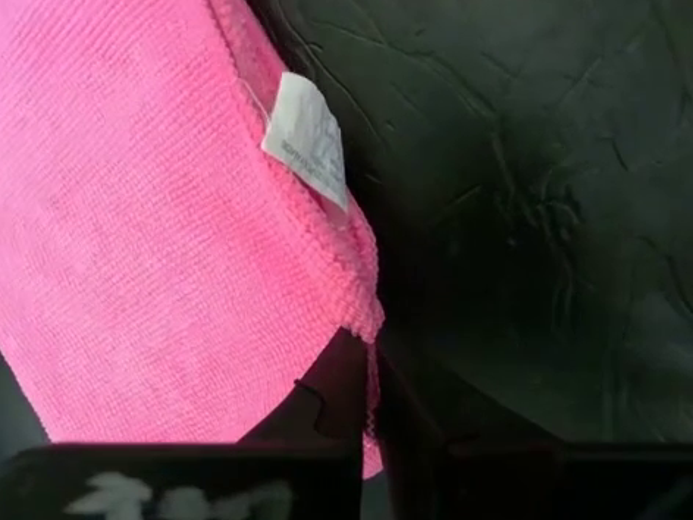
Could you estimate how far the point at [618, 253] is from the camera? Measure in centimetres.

10.9

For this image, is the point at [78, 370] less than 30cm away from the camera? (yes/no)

yes

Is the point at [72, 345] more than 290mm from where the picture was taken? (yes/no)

no

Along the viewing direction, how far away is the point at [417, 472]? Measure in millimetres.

70

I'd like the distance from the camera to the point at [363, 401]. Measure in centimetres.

7.1

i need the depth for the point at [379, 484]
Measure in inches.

5.2

